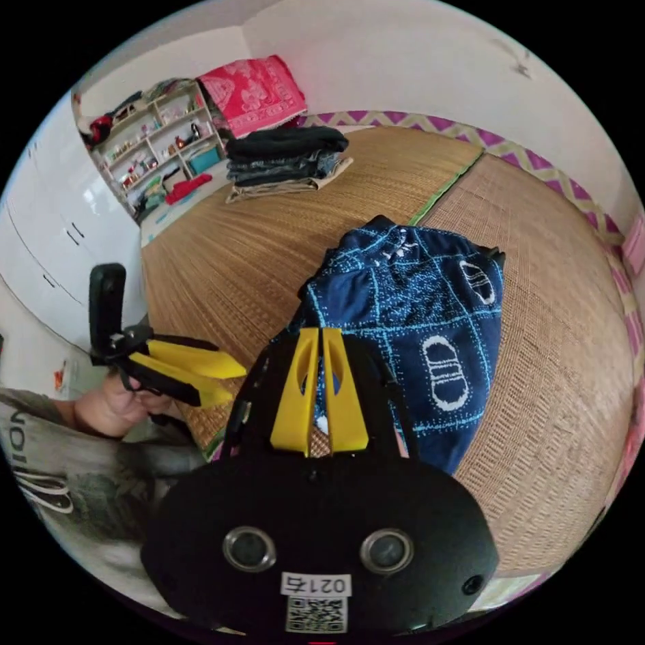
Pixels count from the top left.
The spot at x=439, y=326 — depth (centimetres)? 26.4 cm
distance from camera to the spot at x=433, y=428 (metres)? 0.203 m
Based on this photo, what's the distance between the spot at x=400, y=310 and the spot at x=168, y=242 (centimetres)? 97.9 cm
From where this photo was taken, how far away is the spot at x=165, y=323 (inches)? 15.7 in
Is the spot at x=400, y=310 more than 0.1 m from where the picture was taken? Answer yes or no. yes
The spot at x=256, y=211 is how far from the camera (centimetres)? 59.0 cm
